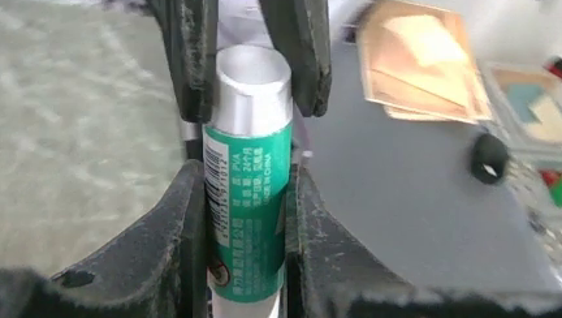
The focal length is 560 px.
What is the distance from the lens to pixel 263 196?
12.3cm

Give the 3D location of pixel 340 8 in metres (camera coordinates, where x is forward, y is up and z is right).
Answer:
(0.501, 0.137, 0.054)

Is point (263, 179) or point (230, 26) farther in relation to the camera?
point (230, 26)

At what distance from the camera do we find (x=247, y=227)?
12.6cm

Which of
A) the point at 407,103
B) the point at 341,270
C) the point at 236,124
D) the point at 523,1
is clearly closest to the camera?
the point at 341,270

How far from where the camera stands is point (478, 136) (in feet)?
2.966

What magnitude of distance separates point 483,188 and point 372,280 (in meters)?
0.813

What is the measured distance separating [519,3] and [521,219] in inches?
28.15

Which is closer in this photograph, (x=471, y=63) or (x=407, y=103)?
(x=407, y=103)

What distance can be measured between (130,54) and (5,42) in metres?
0.147

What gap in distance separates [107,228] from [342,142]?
342 mm

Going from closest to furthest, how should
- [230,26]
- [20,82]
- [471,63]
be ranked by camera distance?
1. [20,82]
2. [230,26]
3. [471,63]

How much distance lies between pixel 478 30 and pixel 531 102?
310 millimetres

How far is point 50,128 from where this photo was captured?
0.606 metres

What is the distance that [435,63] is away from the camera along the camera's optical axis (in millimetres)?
933

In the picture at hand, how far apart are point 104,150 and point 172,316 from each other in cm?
57.7

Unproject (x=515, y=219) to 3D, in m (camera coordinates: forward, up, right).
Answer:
(0.827, -0.087, 0.341)

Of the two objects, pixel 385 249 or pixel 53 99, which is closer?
pixel 53 99

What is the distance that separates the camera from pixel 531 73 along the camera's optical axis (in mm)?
1545

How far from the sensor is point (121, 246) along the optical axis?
0.092 metres

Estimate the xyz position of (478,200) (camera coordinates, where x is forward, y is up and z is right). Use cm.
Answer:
(81.7, -5.8, 28.4)

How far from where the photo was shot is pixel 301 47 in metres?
0.107

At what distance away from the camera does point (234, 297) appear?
0.445 feet
